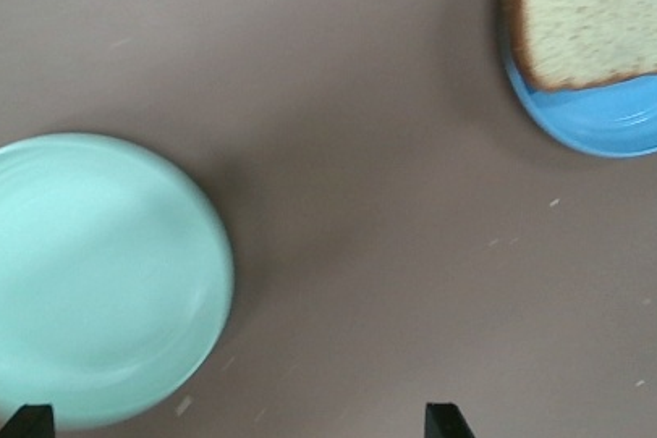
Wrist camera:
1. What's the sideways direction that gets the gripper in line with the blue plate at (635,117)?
right
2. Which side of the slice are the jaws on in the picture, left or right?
left
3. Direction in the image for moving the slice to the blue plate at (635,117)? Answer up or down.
down
